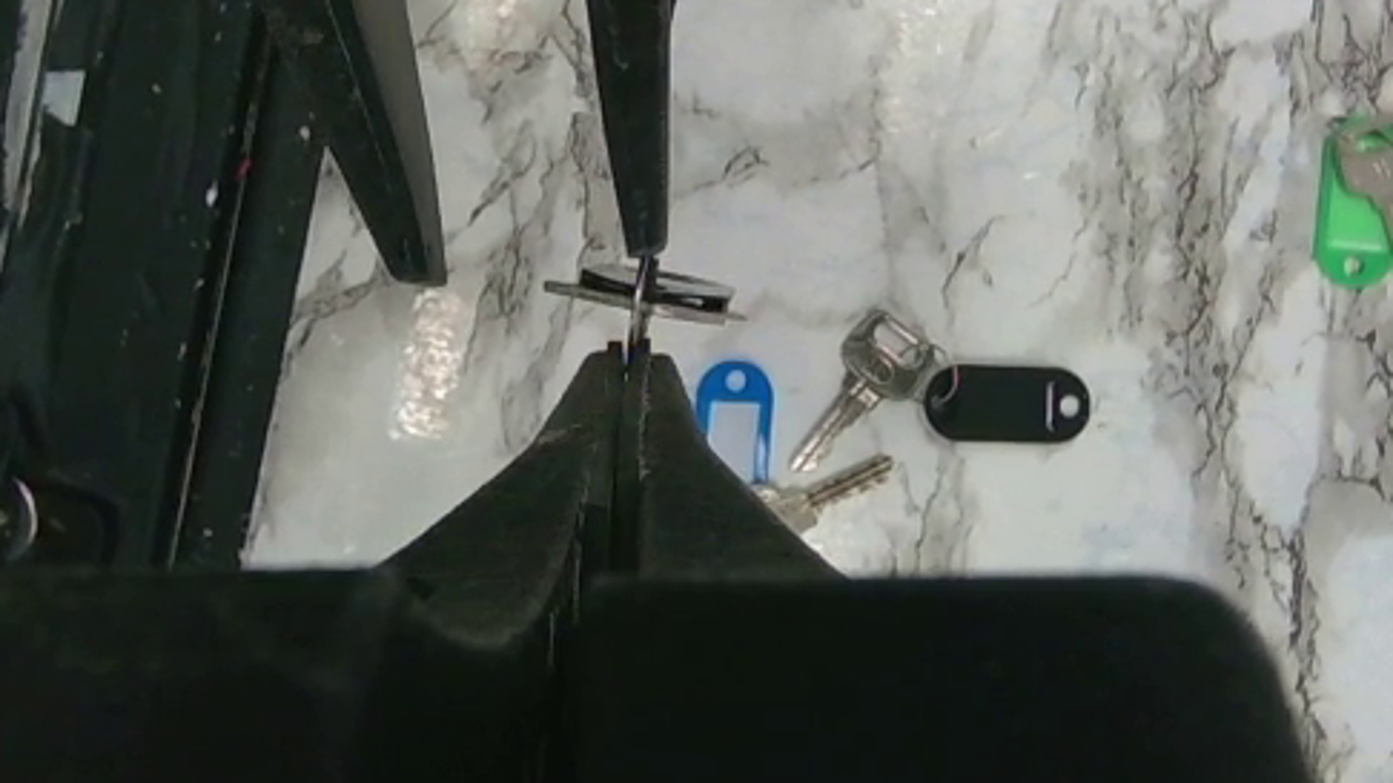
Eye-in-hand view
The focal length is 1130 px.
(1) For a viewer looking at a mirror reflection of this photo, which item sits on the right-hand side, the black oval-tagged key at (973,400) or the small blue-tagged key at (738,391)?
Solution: the small blue-tagged key
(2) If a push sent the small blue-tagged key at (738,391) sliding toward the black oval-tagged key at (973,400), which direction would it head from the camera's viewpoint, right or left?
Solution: right
